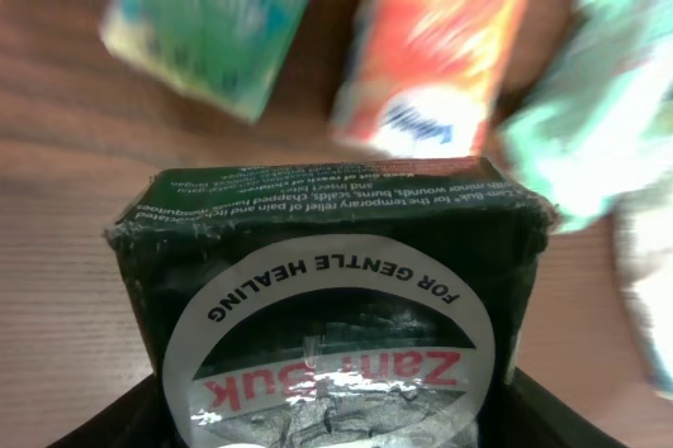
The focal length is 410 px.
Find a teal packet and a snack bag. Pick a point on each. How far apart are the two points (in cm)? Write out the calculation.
Teal packet: at (209, 44), depth: about 12.6 cm
Snack bag: at (412, 108), depth: about 14.9 cm
Offset in the image plane: about 6.8 cm
Depth offset = 14.9 - 12.6 = 2.3 cm
Total distance = sqrt(offset in the image plane^2 + depth offset^2) = sqrt(6.8^2 + 2.3^2) = 7.2 cm
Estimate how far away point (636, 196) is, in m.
0.199
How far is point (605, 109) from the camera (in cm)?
15.8
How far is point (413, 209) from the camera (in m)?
0.060
